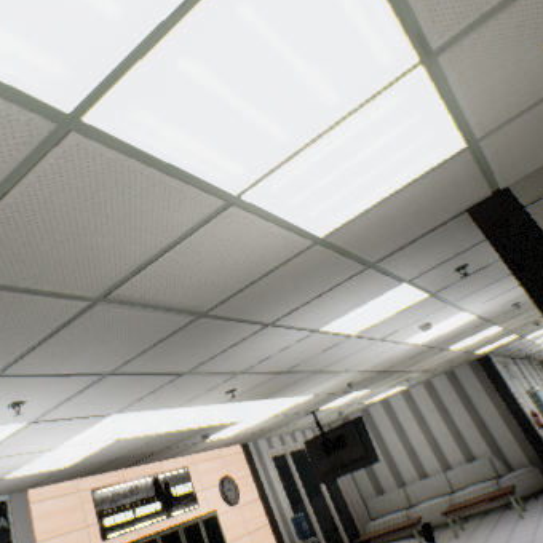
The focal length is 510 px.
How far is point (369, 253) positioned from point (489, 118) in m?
1.36

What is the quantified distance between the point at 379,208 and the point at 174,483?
321 inches

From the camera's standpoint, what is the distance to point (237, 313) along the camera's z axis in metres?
3.92

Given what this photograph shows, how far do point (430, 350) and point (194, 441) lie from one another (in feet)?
15.0

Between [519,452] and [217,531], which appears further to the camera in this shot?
[519,452]

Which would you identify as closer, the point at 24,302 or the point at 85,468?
the point at 24,302

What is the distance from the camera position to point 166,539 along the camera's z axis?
27.1 ft

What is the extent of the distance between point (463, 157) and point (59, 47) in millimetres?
2423

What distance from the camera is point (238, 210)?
252 centimetres

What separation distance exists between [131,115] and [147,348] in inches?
99.7

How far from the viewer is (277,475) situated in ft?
42.1

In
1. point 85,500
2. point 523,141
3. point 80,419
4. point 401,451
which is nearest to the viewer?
point 523,141

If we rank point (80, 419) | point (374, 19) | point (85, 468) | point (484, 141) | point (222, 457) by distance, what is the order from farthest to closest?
1. point (222, 457)
2. point (85, 468)
3. point (80, 419)
4. point (484, 141)
5. point (374, 19)

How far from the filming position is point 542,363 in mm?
30640

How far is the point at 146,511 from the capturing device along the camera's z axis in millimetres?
8740

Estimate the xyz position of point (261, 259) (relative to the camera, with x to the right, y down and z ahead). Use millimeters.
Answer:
(-85, -87, 3188)

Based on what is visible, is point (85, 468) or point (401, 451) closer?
point (85, 468)

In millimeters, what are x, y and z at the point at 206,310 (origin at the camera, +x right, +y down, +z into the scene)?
(-481, 264, 3642)

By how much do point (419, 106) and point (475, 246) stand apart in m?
2.78

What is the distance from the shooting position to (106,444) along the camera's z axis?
6.42m

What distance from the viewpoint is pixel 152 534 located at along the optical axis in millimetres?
8038

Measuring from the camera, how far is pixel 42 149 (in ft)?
5.29

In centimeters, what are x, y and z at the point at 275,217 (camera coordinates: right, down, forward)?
(0, -30, 280)
